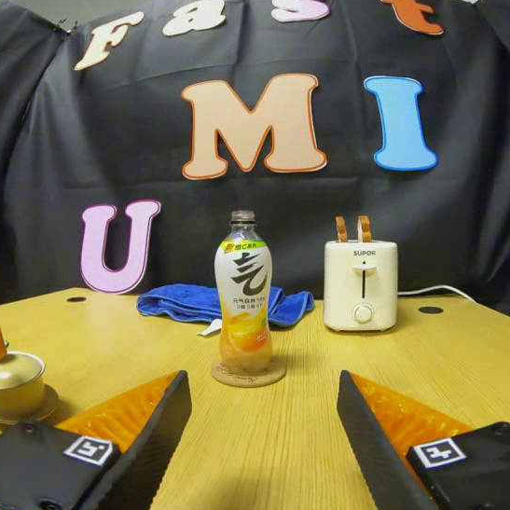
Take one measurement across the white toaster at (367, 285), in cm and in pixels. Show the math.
Real span: about 11.1 cm
Opposite edges: (323, 285), (396, 285)
Span in pixels = 396 - 323 = 73 px
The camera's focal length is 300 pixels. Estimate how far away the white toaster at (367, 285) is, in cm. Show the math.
Depth = focal length * real span / span in pixels = 300 * 11.1 / 73 = 45.6 cm
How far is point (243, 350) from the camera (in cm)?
28.5
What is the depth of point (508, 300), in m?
0.57
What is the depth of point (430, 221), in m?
0.60
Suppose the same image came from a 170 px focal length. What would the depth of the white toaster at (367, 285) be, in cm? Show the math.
Depth = focal length * real span / span in pixels = 170 * 11.1 / 73 = 25.8 cm
